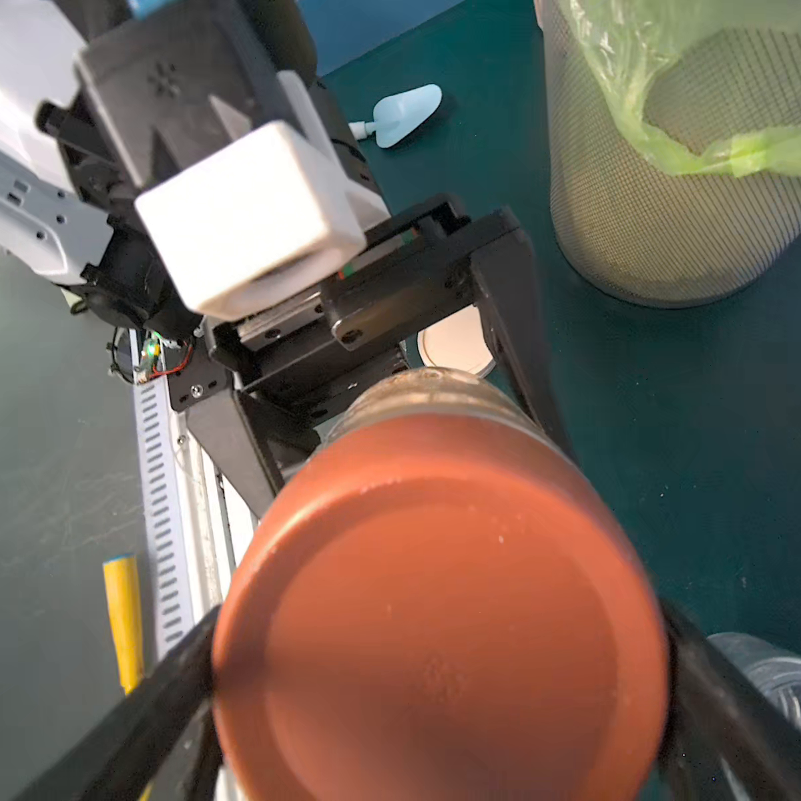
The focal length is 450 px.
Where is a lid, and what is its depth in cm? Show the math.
Position in the image: (444, 652)
Opposite edges: (223, 607), (657, 607)
Span in pixels = 657 − 223 = 434 px
True span ≈ 7.4 cm
Depth = focal length × true span / span in pixels = 450 × 7.4 / 434 = 7.7 cm
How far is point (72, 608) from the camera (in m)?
0.451
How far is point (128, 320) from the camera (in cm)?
41.8
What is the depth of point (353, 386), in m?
0.181
